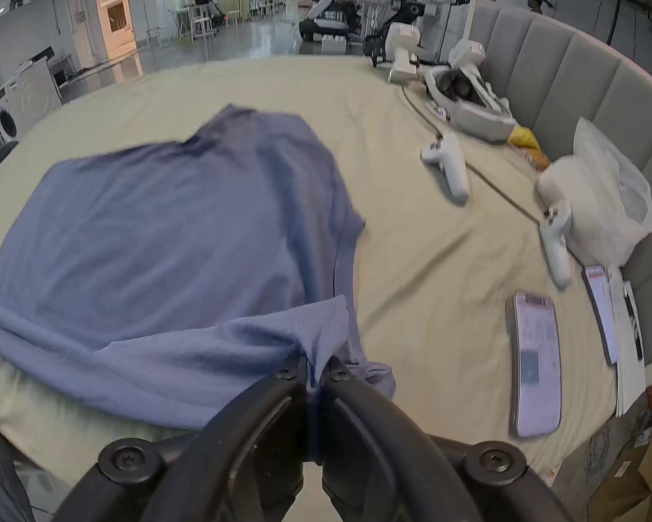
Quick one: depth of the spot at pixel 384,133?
41.4 cm
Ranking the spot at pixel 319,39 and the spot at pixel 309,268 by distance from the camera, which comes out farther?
the spot at pixel 319,39
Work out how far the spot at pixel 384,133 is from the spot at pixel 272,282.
34.0 cm
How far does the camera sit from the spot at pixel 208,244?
26.4 cm
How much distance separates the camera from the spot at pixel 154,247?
25.5 cm
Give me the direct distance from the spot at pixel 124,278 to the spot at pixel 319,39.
386.8 cm
